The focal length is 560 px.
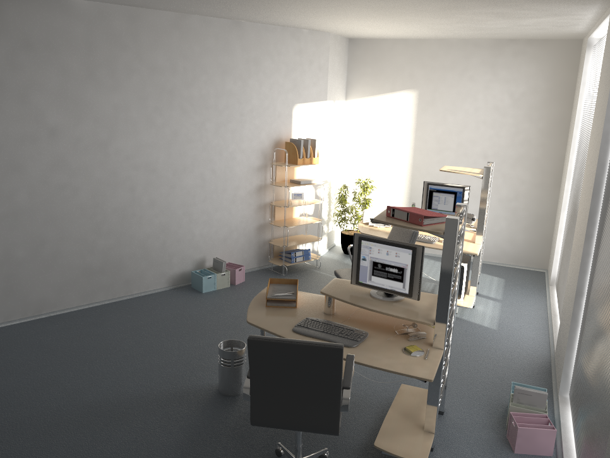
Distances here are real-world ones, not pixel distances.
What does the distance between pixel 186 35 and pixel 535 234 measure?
5.12 metres

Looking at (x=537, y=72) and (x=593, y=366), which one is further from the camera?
(x=537, y=72)

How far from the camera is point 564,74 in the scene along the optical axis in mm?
7047

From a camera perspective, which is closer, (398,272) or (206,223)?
(398,272)

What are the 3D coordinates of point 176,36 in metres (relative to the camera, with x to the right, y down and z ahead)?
(-1.34, -2.01, 5.84)

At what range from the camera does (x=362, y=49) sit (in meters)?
7.91

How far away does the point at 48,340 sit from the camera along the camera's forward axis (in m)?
5.00

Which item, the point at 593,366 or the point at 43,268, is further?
the point at 43,268

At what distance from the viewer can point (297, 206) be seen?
6892mm

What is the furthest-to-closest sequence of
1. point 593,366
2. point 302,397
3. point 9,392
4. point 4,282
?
1. point 4,282
2. point 9,392
3. point 593,366
4. point 302,397

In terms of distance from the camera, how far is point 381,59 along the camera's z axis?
7.84 m

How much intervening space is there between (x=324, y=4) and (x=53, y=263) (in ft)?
11.6

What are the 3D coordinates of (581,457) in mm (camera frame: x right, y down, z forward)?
(1652, 1368, 3353)

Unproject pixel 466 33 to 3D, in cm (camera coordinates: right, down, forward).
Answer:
(192, -233, 669)

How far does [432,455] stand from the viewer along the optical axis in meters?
3.63

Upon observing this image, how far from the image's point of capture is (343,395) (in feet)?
9.74

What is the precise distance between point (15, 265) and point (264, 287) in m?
2.64

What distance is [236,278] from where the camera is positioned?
260 inches

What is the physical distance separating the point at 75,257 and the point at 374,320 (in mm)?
3296

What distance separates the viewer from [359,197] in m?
7.78

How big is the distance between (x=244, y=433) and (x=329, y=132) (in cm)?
481

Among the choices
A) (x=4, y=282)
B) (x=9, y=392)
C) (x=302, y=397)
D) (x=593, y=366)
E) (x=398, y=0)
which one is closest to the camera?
(x=302, y=397)

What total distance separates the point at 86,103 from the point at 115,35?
28.5 inches
